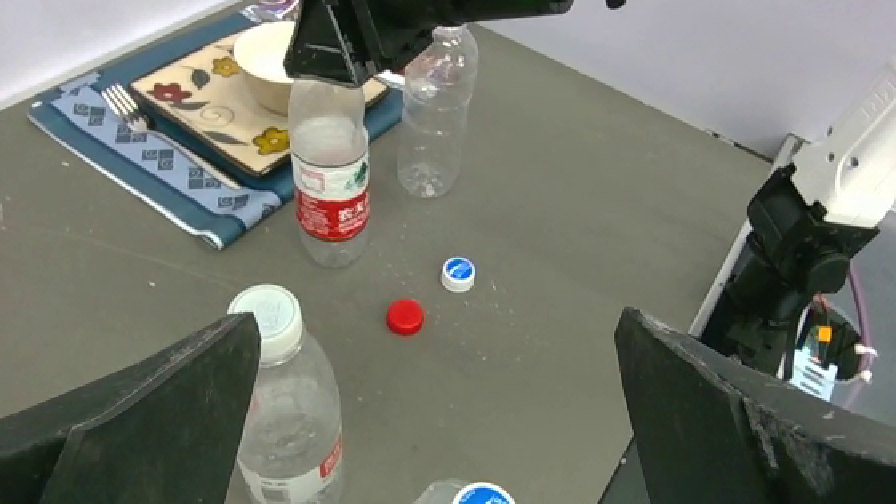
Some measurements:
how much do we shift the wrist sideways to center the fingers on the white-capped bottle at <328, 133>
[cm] Best guess: 8.1 centimetres to the left.
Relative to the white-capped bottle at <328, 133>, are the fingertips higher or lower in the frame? In the frame, the fingertips appear lower than the white-capped bottle at <328, 133>.
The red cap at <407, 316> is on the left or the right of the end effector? Confirmed: left.
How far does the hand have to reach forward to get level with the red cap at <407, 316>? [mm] 221 millimetres along the approach axis.
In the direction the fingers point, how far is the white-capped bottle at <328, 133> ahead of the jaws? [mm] Something like 286 millimetres.
